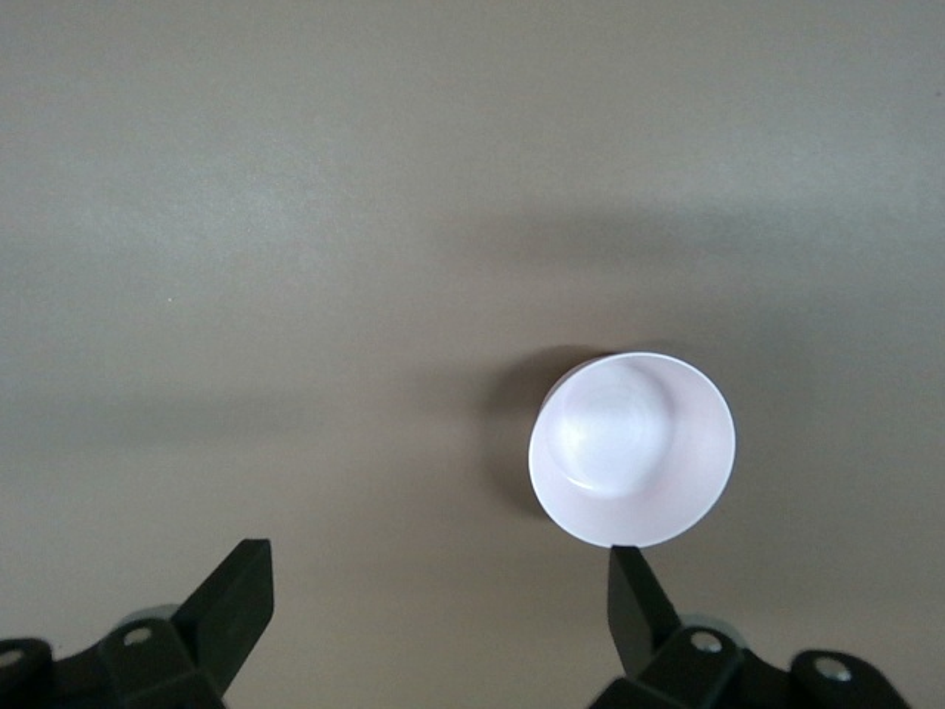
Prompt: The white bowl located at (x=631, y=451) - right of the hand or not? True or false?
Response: True

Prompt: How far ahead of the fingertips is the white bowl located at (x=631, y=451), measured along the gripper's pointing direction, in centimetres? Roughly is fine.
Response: Approximately 21 centimetres

